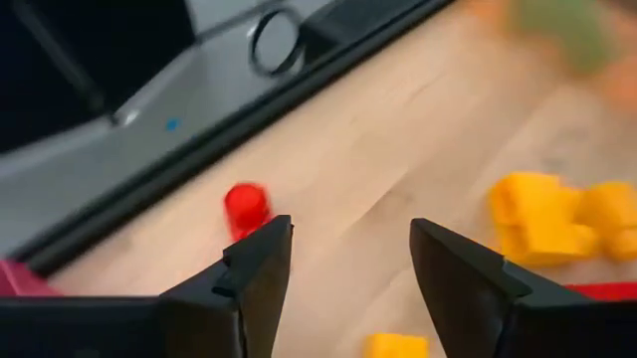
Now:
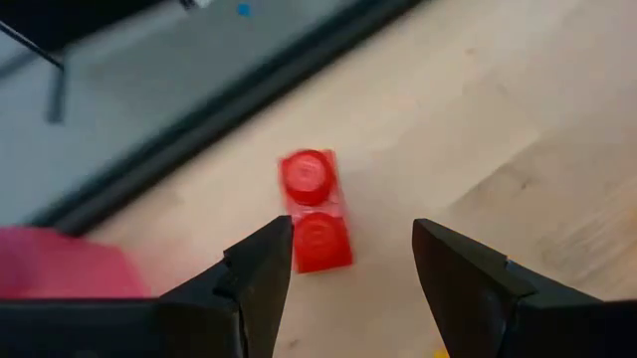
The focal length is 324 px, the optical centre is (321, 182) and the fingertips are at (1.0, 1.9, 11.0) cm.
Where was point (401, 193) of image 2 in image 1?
[322, 215]
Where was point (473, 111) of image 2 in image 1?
[362, 157]
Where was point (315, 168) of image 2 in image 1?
[255, 198]
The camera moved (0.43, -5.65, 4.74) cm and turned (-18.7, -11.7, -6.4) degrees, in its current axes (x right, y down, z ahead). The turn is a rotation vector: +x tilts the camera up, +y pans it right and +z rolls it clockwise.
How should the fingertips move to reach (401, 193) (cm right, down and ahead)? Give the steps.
Same point in image 1: (322, 215)
Lens distortion: small
With the camera's turn undone = (322, 215) rotated by (18.7, 11.7, 6.4) degrees = (393, 111)
Parallax in y = 111 - 193 = -82 px
Pixels from centre = 111 - 182 = -71 px
Depth = (focal length × move down - pixels from centre × move ahead) / parallax = (324 × (-5.65) - (-71) × 4.74) / (-82) = (-1830.6 - (-336.54)) / (-82) = -1494.06 / (-82) = 18.2 cm
Right of the camera = (x - centre x) × depth / focal length = (401 - 321) × 18.2 / 324 = 4.5 cm
Down from the camera = (y - centre y) × depth / focal length = (193 - 182) × 18.2 / 324 = 0.6 cm
Offset = (right, down, depth) - fingertips = (4.5, 0.6, 18.2) - (1.0, 1.9, 11.0) = (3.5, -1.3, 7.2) cm
Between the fingers? no
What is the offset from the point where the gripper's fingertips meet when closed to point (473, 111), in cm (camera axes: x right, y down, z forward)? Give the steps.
Same point in image 1: (362, 157)
Lens distortion: small
With the camera's turn undone = (362, 157) rotated by (18.7, 11.7, 6.4) degrees = (449, 49)
Parallax in y = 49 - 111 = -62 px
Pixels from centre = 49 - 182 = -133 px
Depth = (focal length × move down - pixels from centre × move ahead) / parallax = (324 × (-5.65) - (-133) × 4.74) / (-62) = (-1830.6 - (-630.42)) / (-62) = -1200.18 / (-62) = 19.4 cm
Right of the camera = (x - centre x) × depth / focal length = (473 - 321) × 19.4 / 324 = 9.1 cm
Down from the camera = (y - centre y) × depth / focal length = (111 - 182) × 19.4 / 324 = -4.3 cm
Offset = (right, down, depth) - fingertips = (9.1, -4.3, 19.4) - (1.0, 1.9, 11.0) = (8.1, -6.2, 8.4) cm
Between the fingers? no
